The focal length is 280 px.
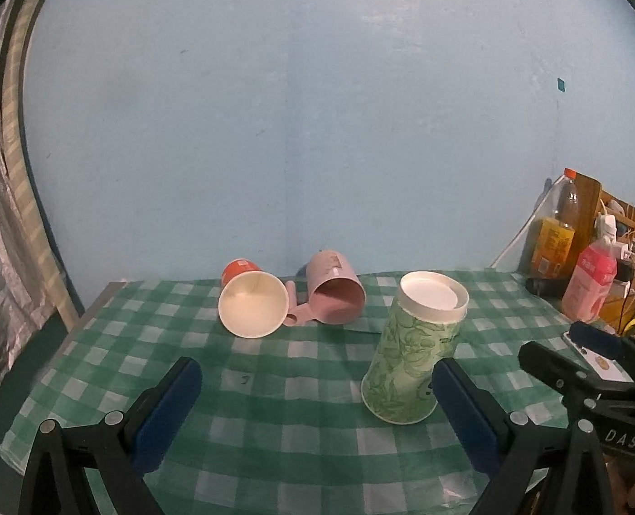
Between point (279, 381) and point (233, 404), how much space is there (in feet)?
0.186

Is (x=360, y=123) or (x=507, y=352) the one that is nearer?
(x=507, y=352)

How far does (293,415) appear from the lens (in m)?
0.236

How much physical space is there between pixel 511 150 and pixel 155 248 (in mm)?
689

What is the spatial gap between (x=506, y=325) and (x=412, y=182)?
283 mm

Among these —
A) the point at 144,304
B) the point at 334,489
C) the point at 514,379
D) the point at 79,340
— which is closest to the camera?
the point at 334,489

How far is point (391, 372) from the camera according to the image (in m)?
0.217

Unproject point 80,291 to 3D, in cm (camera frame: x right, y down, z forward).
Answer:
(-51.9, 6.2, 44.3)

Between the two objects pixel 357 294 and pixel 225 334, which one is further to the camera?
pixel 357 294

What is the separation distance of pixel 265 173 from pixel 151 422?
15.35 inches

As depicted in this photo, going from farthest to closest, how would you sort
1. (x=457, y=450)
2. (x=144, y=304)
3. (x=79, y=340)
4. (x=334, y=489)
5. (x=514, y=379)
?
(x=144, y=304) > (x=79, y=340) > (x=514, y=379) > (x=457, y=450) > (x=334, y=489)

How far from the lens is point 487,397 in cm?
7.1

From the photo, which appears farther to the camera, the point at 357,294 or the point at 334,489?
the point at 357,294

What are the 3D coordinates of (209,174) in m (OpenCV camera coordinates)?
(-0.165, -0.131, 0.395)

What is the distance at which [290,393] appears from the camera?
0.854 feet

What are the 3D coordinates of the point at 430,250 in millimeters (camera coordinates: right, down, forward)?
(211, -16, 494)

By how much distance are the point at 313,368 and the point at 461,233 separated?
1.249 feet

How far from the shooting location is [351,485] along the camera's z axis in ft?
0.559

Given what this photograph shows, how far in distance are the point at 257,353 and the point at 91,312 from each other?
0.310m

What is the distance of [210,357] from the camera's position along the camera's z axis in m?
0.297

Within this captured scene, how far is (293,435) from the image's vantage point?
21.6cm

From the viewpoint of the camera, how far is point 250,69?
334 millimetres

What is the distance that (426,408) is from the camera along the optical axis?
0.731ft
